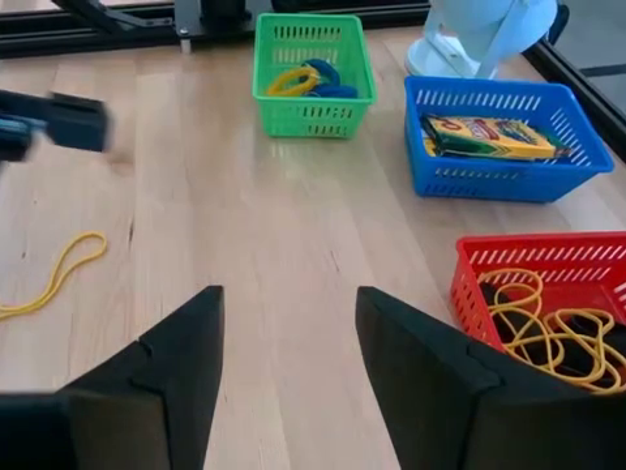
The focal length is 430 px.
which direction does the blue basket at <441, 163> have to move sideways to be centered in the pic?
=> left
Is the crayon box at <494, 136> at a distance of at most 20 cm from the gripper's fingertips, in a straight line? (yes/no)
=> no
